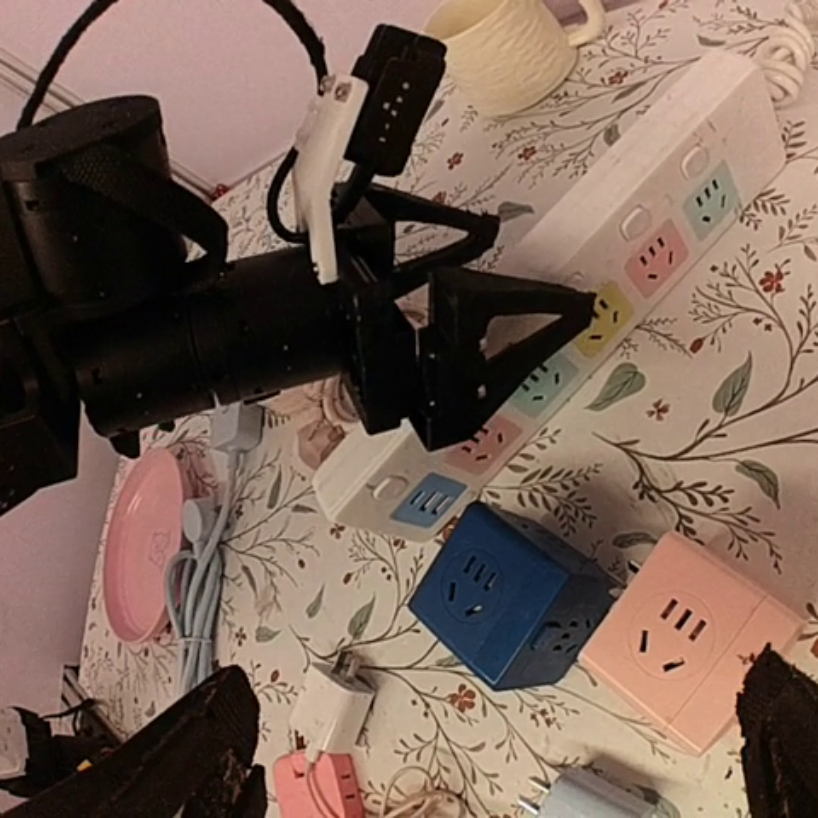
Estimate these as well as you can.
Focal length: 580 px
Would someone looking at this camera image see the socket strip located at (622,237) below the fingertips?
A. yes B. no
B
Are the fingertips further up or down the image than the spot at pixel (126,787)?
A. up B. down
A
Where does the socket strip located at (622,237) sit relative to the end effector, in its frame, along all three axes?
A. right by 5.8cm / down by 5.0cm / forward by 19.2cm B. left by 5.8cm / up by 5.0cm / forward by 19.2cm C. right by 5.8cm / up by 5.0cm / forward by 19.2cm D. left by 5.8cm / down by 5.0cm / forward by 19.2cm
C
